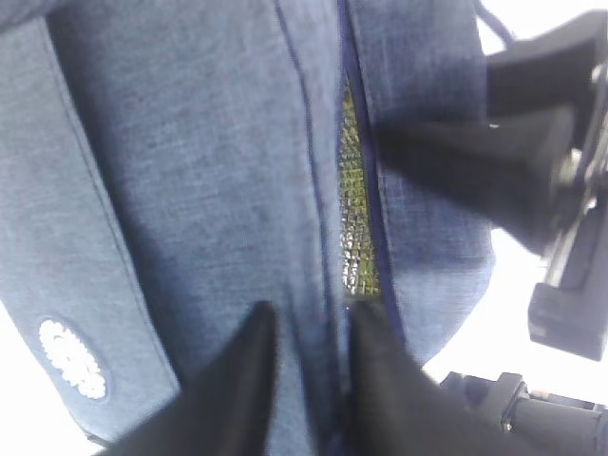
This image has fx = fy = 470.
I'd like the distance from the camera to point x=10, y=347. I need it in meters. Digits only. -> 0.202
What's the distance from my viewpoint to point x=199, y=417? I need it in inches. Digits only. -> 2.7
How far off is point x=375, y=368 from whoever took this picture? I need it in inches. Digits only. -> 3.4
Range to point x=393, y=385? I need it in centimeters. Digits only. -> 7.9
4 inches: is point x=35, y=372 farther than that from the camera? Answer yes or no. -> Yes
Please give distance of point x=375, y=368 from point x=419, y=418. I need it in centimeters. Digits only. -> 1.7
